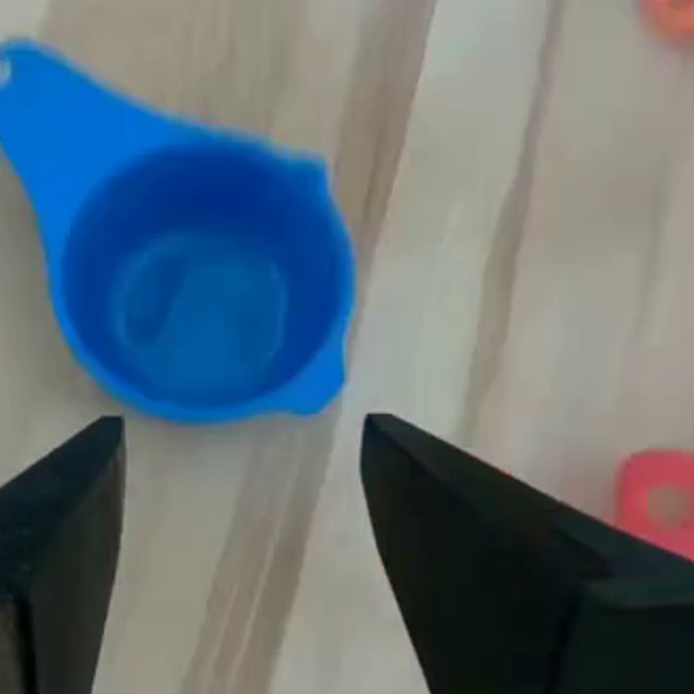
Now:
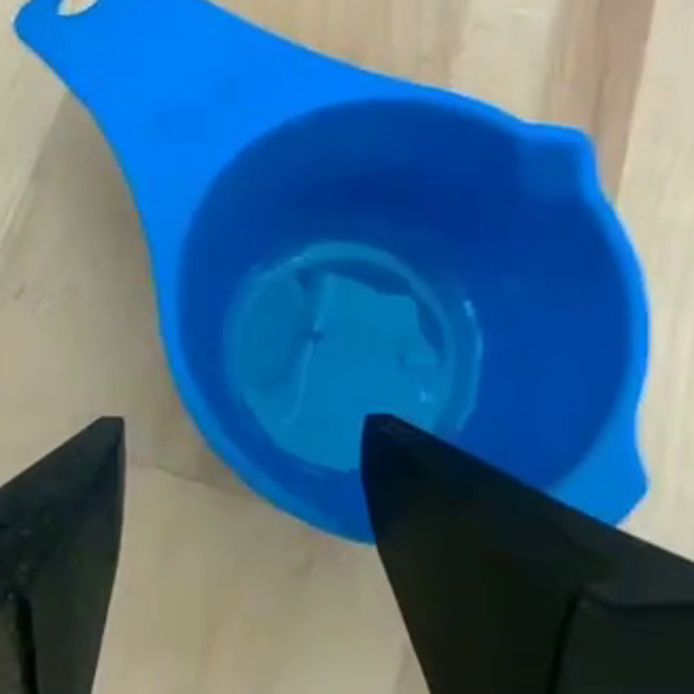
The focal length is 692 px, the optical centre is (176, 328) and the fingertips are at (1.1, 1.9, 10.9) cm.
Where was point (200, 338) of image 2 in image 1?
[88, 316]
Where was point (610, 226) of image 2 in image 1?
[335, 222]
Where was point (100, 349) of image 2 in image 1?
[21, 320]
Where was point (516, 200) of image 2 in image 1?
[284, 207]
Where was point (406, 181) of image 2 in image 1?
[221, 194]
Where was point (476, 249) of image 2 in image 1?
[271, 238]
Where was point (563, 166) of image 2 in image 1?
[308, 186]
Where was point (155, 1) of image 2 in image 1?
[53, 77]
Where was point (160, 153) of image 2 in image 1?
[51, 185]
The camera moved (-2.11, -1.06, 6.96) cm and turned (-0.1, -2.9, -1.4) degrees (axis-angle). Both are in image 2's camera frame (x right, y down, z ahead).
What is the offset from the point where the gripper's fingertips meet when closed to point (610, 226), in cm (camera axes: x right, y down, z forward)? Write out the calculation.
In image 1: (335, 222)
Lens distortion: small
Corrected for the turn = (335, 222) rotated by (0.1, 2.9, 1.4) degrees = (375, 224)
Shift in x = 375 − 610 = -235 px
Pixels from centre = 375 − 176 = 199 px
Depth = (focal length × move right − pixels from centre × move ahead) / shift = (692 × (-2.11) − 199 × 6.96) / (-235) = (-1460.12 − 1385.04) / (-235) = -2845.16 / (-235) = 12.1 cm
Right of the camera = (x − centre x) × depth / focal length = (610 − 176) × 12.1 / 692 = 7.6 cm
Down from the camera = (y − centre y) × depth / focal length = (226 − 328) × 12.1 / 692 = -1.8 cm
From the fingertips = (right, down, depth) − fingertips = (7.6, -1.8, 12.1) − (1.1, 1.9, 10.9) = (6.5, -3.7, 1.2) cm
Would closing now pinch that exact spot? no
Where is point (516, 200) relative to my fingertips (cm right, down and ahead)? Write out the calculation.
In image 1: (284, 207)
Lens distortion: small
Corrected for the turn = (284, 207) rotated by (0.1, 2.9, 1.4) degrees = (323, 208)
Shift in x = 323 − 516 = -193 px
Pixels from centre = 323 − 176 = 147 px
Depth = (focal length × move right − pixels from centre × move ahead) / shift = (692 × (-2.11) − 147 × 6.96) / (-193) = (-1460.12 − 1023.12) / (-193) = -2483.24 / (-193) = 12.9 cm
Right of the camera = (x − centre x) × depth / focal length = (516 − 176) × 12.9 / 692 = 6.3 cm
Down from the camera = (y − centre y) × depth / focal length = (200 − 328) × 12.9 / 692 = -2.4 cm
From the fingertips = (right, down, depth) − fingertips = (6.3, -2.4, 12.9) − (1.1, 1.9, 10.9) = (5.2, -4.3, 2.0) cm
Would closing now pinch that exact spot? no
